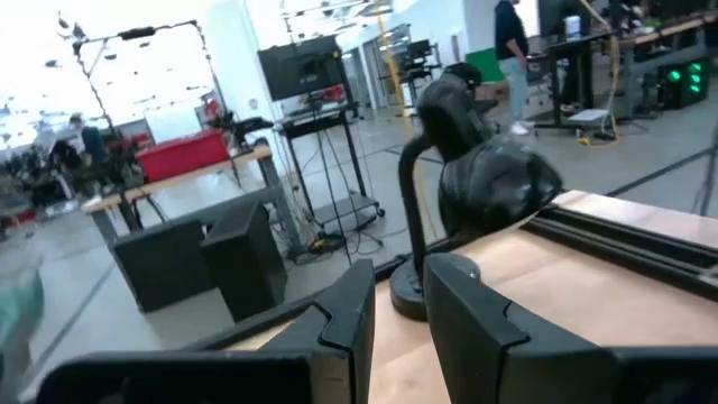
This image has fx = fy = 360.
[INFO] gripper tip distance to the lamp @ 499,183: 27.1 centimeters
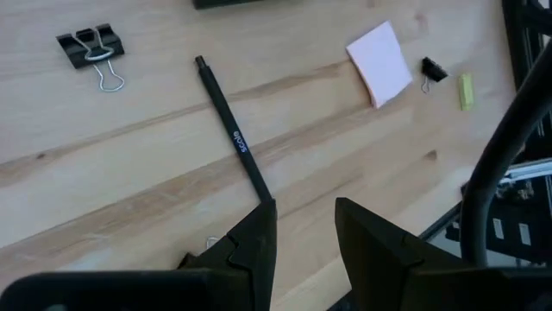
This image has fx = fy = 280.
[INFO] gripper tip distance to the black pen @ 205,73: 15.6 centimeters
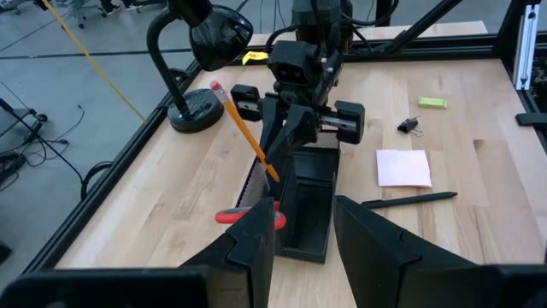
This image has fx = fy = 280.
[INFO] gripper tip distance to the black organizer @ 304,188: 31.4 centimeters
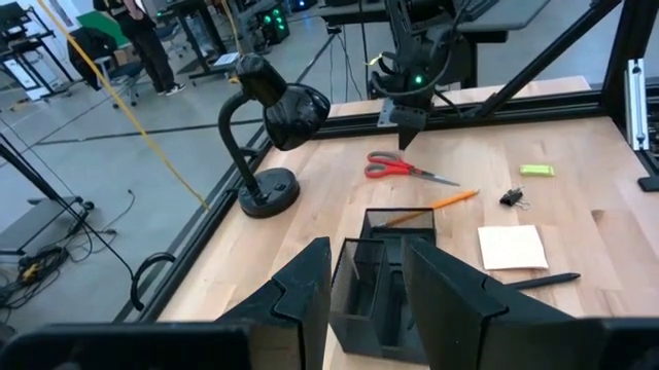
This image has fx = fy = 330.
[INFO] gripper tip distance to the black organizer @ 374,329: 28.4 centimeters
